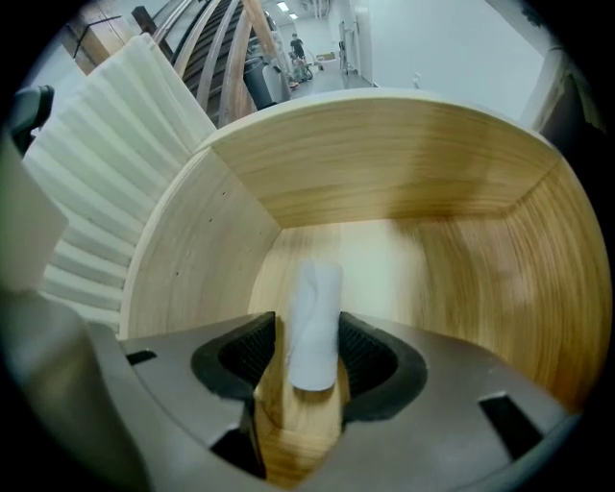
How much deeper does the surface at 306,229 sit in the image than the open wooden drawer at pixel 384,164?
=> about 0.074 m
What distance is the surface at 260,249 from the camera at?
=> about 0.134 m
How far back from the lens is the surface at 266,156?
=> about 0.069 m
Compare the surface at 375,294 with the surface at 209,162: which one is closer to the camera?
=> the surface at 209,162
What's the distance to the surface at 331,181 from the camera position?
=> about 0.086 m
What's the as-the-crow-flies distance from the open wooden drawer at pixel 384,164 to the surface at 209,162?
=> about 0.096 m
